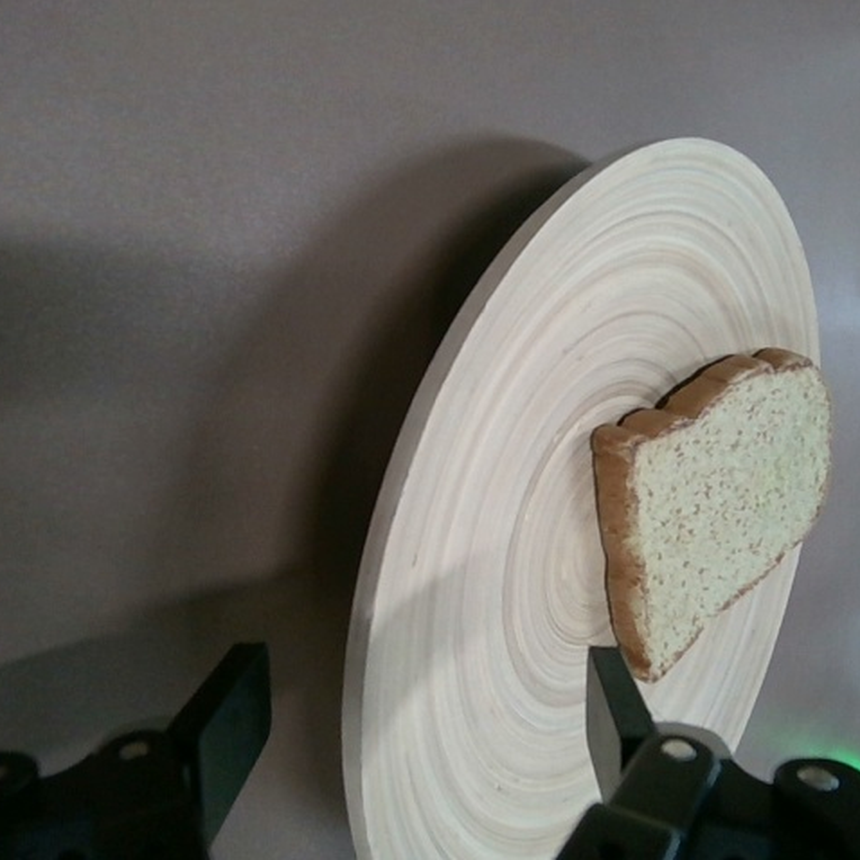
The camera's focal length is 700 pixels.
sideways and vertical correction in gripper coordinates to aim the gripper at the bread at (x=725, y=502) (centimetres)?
Right by 12.2 cm, then up by 2.1 cm

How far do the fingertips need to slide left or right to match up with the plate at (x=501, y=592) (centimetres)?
Right by 2.1 cm

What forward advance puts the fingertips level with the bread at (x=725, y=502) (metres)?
Approximately 0.142 m

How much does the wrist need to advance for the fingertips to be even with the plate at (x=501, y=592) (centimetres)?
Approximately 7.0 cm

